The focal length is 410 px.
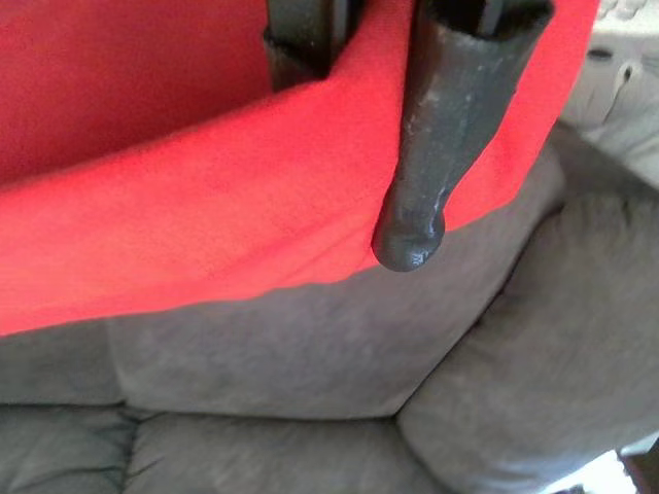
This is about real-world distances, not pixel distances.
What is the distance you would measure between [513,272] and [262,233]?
490 mm

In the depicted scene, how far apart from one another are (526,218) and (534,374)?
0.191m

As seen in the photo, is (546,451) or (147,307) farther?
(546,451)

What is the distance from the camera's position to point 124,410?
2.201ft

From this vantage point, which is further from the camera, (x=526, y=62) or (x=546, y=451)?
(x=546, y=451)

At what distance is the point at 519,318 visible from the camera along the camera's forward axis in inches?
18.98

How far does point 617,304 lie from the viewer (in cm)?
40.6

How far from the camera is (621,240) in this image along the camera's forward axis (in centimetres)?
39.3

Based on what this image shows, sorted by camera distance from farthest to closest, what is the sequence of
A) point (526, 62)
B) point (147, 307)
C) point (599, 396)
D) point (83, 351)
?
point (83, 351) > point (599, 396) > point (147, 307) > point (526, 62)

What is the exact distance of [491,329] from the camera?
1.712 feet

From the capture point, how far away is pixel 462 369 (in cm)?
57.7

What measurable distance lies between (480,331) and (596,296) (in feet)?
0.526

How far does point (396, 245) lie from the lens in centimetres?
8.7

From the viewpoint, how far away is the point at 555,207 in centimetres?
45.7

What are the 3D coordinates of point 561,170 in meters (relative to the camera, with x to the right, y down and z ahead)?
(0.274, -0.098, 0.479)

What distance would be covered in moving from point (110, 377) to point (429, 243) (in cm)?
64.0

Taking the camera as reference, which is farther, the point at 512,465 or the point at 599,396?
the point at 512,465

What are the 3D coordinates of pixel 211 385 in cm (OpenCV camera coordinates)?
(-17.8, 19.7, 59.5)

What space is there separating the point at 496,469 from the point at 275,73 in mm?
730

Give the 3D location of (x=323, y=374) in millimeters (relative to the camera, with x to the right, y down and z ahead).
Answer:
(-12, 176, 583)

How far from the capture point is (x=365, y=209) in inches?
2.72

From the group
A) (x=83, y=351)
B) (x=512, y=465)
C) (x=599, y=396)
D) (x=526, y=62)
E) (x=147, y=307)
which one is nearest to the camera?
(x=526, y=62)

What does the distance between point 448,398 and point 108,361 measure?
497 mm
